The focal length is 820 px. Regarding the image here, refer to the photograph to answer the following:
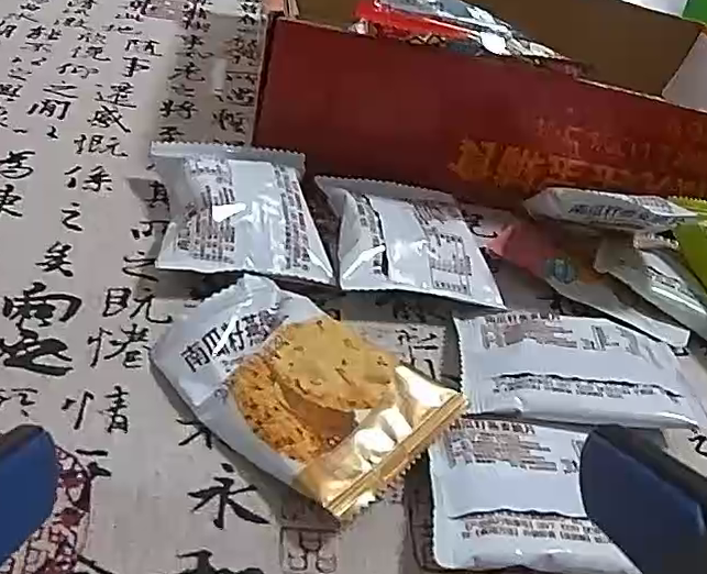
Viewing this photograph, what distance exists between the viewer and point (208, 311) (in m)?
0.247

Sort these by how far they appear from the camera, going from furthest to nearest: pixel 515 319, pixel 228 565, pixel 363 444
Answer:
pixel 515 319, pixel 363 444, pixel 228 565

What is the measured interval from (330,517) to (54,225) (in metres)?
0.154

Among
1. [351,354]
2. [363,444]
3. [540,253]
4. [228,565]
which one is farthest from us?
[540,253]

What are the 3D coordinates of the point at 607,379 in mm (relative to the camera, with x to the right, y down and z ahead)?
(84, 31, 262)

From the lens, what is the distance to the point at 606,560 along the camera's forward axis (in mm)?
205

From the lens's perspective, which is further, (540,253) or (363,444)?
(540,253)

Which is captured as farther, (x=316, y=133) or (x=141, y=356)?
(x=316, y=133)

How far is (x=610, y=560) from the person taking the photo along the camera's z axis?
205 mm

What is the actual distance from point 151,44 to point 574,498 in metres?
0.357

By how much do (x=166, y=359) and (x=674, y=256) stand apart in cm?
22.7

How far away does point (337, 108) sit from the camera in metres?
0.338

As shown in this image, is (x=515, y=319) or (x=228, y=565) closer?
(x=228, y=565)

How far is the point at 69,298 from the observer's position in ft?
0.846

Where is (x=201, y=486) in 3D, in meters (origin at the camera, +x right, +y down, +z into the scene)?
(-0.039, 0.053, 0.209)

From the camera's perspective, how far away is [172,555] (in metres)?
0.189

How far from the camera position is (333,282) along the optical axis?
11.49 inches

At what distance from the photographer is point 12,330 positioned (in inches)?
9.41

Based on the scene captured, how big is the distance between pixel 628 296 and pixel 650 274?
13 mm

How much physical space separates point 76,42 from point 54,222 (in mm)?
193

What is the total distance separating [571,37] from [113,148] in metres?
0.357

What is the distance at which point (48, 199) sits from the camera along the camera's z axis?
30.1cm

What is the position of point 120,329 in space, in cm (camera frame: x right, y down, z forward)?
(-7.3, 1.4, 25.2)
